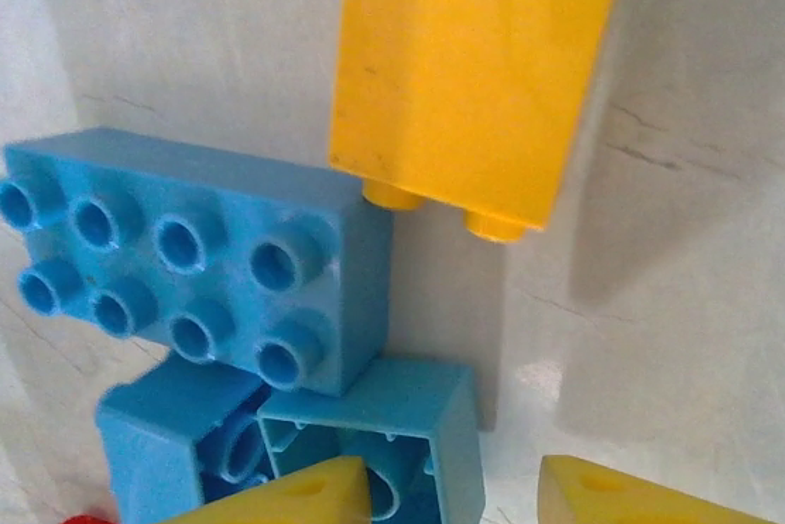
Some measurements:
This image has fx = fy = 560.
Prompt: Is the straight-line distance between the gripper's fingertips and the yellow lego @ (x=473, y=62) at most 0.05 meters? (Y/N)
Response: N.

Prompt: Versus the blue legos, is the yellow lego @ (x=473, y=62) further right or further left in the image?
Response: Right.

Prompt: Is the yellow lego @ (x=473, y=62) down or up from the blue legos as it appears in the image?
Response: Up.

